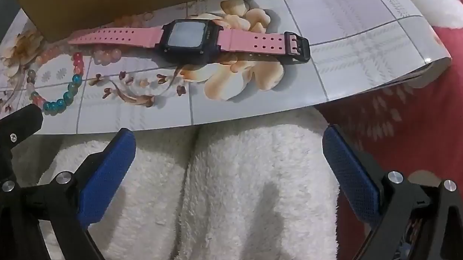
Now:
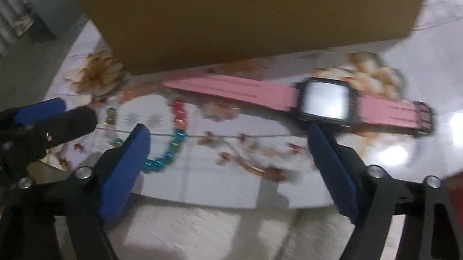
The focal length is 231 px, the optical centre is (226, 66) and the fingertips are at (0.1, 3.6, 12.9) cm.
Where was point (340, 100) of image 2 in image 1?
[200, 33]
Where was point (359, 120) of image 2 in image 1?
[217, 48]
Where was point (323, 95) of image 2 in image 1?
[185, 31]
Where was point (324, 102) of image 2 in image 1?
[185, 36]
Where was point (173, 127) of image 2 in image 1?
[73, 75]
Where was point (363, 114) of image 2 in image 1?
[221, 43]
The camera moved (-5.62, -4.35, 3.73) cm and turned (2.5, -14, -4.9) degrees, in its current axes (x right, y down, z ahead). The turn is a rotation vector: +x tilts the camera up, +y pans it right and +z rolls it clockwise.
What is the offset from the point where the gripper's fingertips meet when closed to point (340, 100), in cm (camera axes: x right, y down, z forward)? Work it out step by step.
Same point in image 1: (200, 33)
Lens distortion: too large to triangulate
Depth ≈ 15.0 cm
Right of the camera ≈ 8.1 cm
Down from the camera ≈ 2.4 cm
From the fingertips = (right, down, depth) - fingertips = (8.1, 2.4, 15.0) - (0.1, 3.6, 12.9) = (8.0, -1.2, 2.1) cm
Is that point where the fingertips would close? no
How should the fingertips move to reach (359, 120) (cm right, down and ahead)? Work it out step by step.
Same point in image 1: (217, 48)
Lens distortion: too large to triangulate
Depth ≈ 14.0 cm
Right of the camera ≈ 9.4 cm
Down from the camera ≈ 3.8 cm
From the fingertips = (right, down, depth) - fingertips = (9.4, 3.8, 14.0) - (0.1, 3.6, 12.9) = (9.3, 0.2, 1.1) cm
Is that point where the fingertips would close? no
